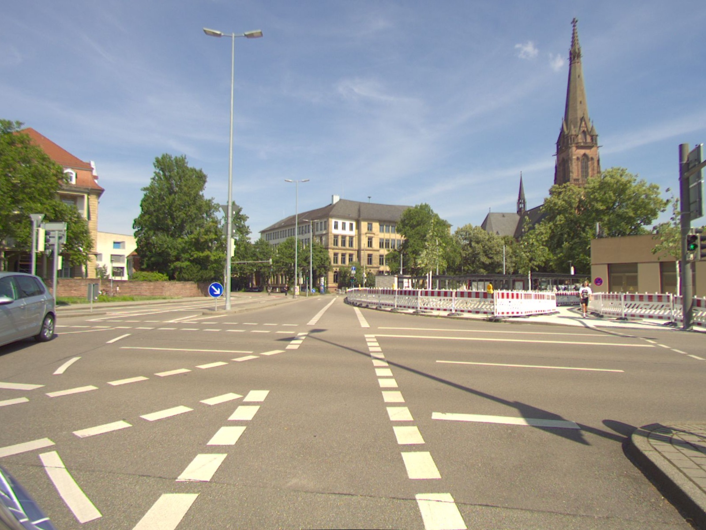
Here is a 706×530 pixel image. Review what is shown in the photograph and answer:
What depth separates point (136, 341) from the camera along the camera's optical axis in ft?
33.9

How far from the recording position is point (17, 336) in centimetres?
885

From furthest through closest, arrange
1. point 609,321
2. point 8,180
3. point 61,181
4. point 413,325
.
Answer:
point 61,181
point 8,180
point 609,321
point 413,325

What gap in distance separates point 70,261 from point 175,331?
204 ft

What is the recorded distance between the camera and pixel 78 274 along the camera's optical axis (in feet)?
208

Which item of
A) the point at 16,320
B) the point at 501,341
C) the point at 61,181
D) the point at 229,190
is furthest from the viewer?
the point at 61,181

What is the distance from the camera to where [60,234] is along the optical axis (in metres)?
27.4

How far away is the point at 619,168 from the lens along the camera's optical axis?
72.9m

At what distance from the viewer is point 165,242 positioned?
70368mm

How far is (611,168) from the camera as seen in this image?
2878 inches

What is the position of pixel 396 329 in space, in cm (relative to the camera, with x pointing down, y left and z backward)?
(184, -127, -1297)

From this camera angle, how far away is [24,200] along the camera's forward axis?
4679cm

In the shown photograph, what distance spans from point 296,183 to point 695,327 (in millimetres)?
37871

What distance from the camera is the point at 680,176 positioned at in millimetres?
16213

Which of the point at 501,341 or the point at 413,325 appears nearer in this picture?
the point at 501,341

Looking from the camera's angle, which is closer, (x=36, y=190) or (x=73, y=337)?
(x=73, y=337)

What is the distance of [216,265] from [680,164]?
6204 cm

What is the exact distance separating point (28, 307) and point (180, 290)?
187 ft

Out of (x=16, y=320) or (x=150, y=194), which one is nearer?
(x=16, y=320)

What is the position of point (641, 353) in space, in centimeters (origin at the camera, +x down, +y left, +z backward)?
(170, -570, -870)

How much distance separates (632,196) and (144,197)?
3019 inches

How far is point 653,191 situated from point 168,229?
76918 millimetres

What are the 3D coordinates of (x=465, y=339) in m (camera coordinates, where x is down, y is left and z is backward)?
(1.76, -2.73, -10.72)
